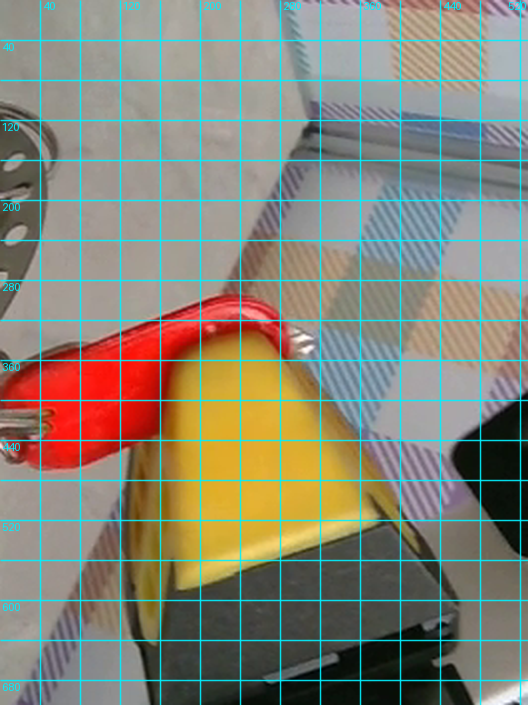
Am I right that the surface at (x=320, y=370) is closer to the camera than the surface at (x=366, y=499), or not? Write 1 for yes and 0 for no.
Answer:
0
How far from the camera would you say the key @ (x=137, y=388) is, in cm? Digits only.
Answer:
12.4
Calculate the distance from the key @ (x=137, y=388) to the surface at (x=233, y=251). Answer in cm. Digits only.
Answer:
62.2
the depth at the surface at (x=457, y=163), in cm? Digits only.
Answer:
80.6
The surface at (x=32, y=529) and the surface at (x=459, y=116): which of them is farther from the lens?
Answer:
surface at (x=459, y=116)
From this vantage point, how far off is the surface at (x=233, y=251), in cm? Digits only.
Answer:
73.7
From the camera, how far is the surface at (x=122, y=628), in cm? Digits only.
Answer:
69.1
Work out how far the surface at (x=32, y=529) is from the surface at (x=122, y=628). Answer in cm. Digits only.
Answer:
18.0
